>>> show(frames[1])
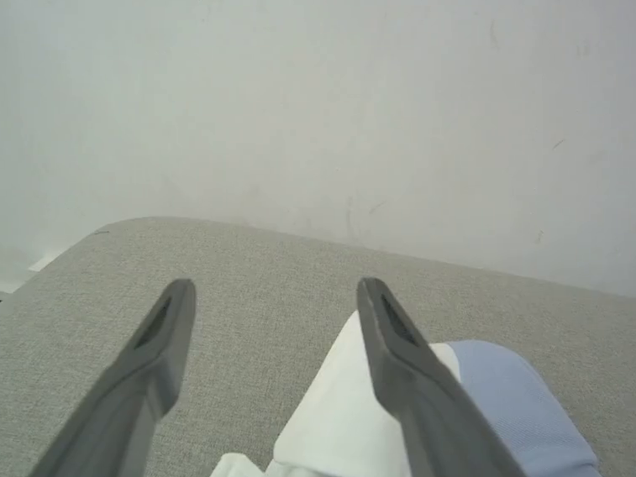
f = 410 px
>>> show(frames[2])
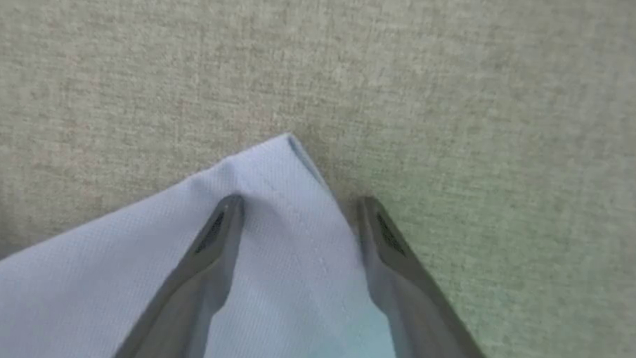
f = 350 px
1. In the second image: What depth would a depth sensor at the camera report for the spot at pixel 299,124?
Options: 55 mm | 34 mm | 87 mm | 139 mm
87 mm
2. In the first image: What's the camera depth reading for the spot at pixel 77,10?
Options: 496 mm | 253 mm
496 mm
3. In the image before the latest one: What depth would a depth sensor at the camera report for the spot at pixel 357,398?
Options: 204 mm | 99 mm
204 mm
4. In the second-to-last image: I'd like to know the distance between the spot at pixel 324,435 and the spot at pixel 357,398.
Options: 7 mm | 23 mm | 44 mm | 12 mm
23 mm
